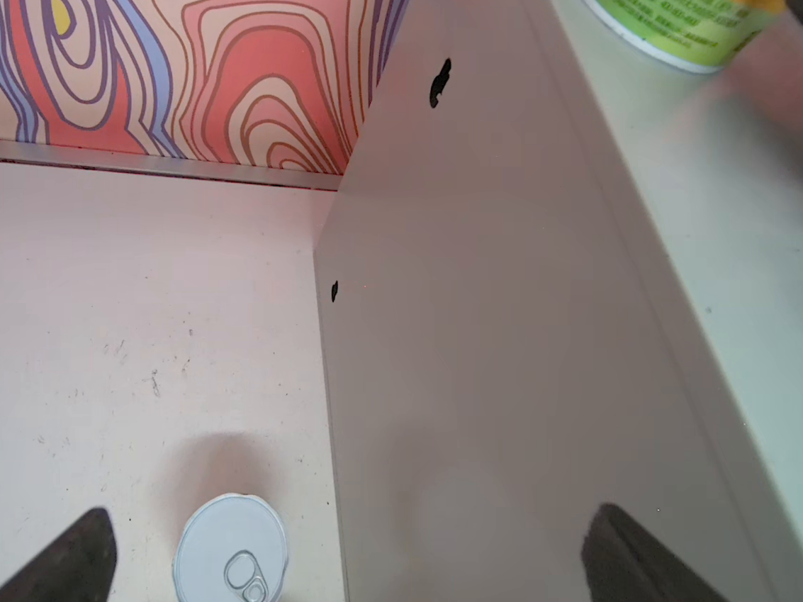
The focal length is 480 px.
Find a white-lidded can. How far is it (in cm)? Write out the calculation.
Pixel: (232, 544)
Endpoints: (175, 554), (284, 574)
Apparent size = sqrt((284 - 175)^2 + (574 - 554)^2) = 111 px
Actual size ≈ 7.1 cm
Distance from the camera = focal length * actual size / apparent size = 480 * 7.1 / 111 = 30.7 cm
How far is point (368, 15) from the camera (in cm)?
43.2
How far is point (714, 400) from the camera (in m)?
0.107
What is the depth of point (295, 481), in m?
0.399
